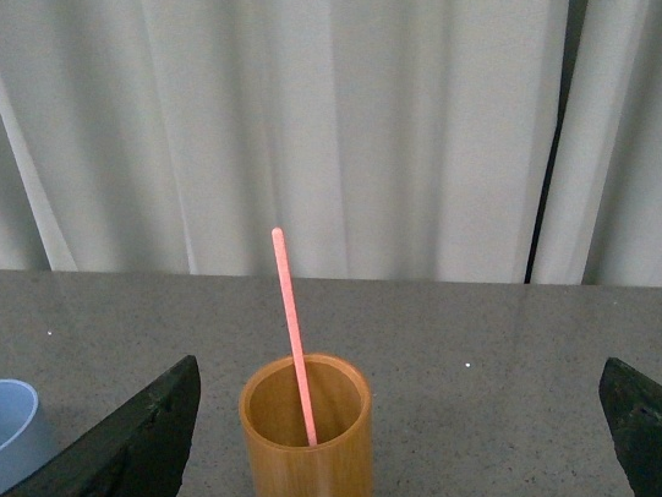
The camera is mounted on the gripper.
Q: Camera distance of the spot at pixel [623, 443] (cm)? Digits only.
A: 8.8
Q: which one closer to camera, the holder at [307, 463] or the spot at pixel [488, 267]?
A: holder at [307, 463]
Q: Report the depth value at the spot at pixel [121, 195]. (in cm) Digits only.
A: 66.8
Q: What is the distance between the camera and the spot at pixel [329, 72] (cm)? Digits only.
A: 51.7
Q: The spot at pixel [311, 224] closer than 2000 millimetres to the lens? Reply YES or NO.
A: YES.
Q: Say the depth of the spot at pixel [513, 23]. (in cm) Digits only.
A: 48.1
